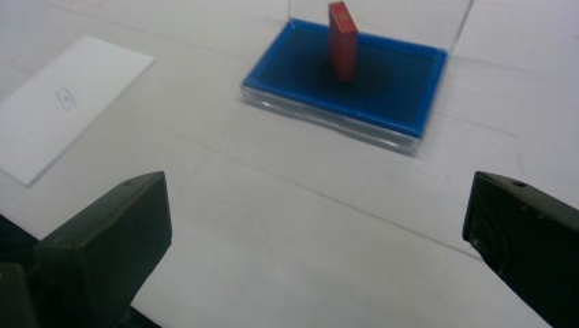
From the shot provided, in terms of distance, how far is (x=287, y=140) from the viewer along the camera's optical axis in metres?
0.215

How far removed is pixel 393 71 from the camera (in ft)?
0.713

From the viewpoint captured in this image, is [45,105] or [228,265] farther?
[45,105]

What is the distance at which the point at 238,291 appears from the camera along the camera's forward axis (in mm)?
166

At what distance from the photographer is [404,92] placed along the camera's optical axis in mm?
206

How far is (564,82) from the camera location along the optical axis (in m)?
0.215

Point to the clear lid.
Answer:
[437,17]

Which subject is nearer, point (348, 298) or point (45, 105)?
point (348, 298)

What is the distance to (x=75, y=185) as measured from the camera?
0.216 m

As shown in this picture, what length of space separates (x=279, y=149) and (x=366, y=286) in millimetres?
104

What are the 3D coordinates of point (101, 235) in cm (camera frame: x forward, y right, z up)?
(6.0, -3.8, -1.5)

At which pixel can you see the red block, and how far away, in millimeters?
[342,40], 185 millimeters

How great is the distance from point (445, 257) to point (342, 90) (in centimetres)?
12.5

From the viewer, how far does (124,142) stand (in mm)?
231

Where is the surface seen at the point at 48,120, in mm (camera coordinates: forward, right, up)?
(254, -207, 37)

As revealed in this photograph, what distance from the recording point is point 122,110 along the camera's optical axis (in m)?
0.249

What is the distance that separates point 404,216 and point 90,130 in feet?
0.813

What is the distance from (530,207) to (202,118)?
0.213 m

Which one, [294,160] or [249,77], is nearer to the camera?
[294,160]

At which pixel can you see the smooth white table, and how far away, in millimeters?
[287,226], 182 millimeters
